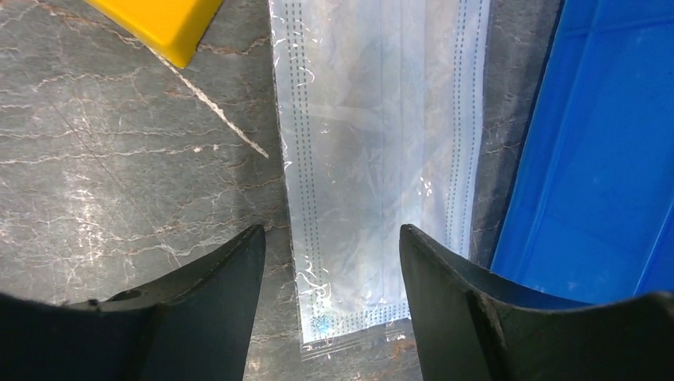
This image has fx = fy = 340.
(1) What's the z-distance of the point at 114,192 from the camera?
[a] 0.260 m [b] 0.506 m [c] 0.134 m
Solution: [c]
(2) Which of these is closer to the viewer: the point at 350,270 or the point at 187,107?
[a] the point at 187,107 [b] the point at 350,270
Solution: [a]
(3) How far from the point at 114,192 is the point at 161,60?
[a] 0.029 m [b] 0.054 m
Solution: [b]
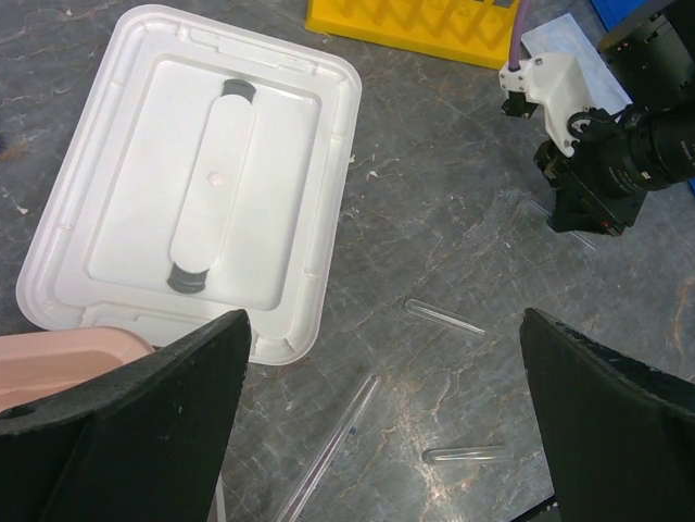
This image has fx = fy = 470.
(4) What's the z-distance of the point at 190,76 from the camera?
[a] 1.952 m [b] 0.923 m [c] 4.126 m [d] 0.437 m
Solution: [d]
(5) Which of these is closer to the viewer: the point at 597,497 or the point at 51,461?
[a] the point at 597,497 [b] the point at 51,461
Solution: [b]
(6) How far from the point at 51,461 is the point at 597,497?
[a] 0.200 m [b] 0.095 m
Solution: [b]
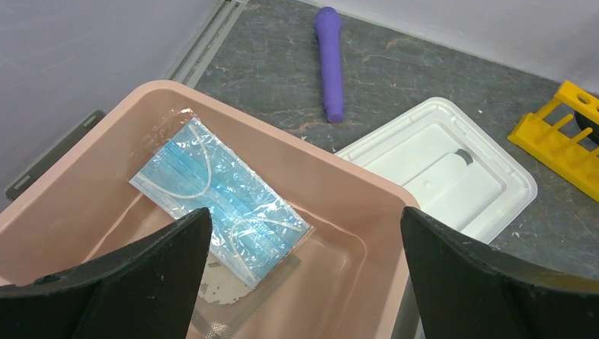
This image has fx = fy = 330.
(7) What's the z-distance of the point at 450,219 from the camera?
[a] 0.895 m [b] 0.222 m [c] 0.446 m
Solution: [c]
(8) Which of these is closer to the viewer: the point at 230,171 or the point at 107,150?
[a] the point at 107,150 [b] the point at 230,171
Solution: [a]
(9) How far from the point at 245,331 is the point at 203,310?
[a] 0.050 m [b] 0.028 m
Solution: [a]
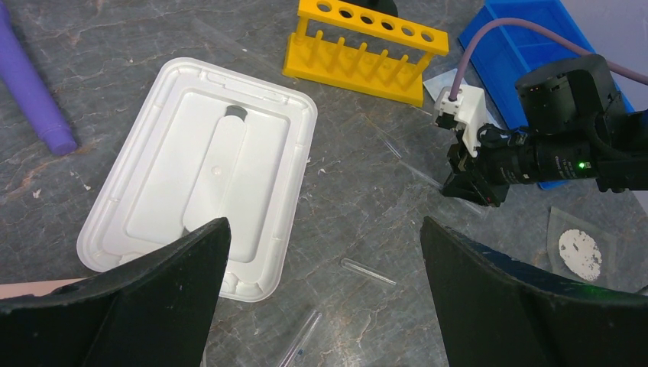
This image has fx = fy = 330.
(10) What's the z-distance of the point at 33,134 from the camera?
[a] 0.555 m [b] 0.383 m
Solution: [b]
(11) Which of these is closer to the viewer: the point at 277,215 or the point at 546,251?
[a] the point at 546,251 [b] the point at 277,215
Solution: [b]
(12) How far from the point at 277,215 is the point at 53,36?
[a] 0.380 m [b] 0.193 m
Solution: [a]
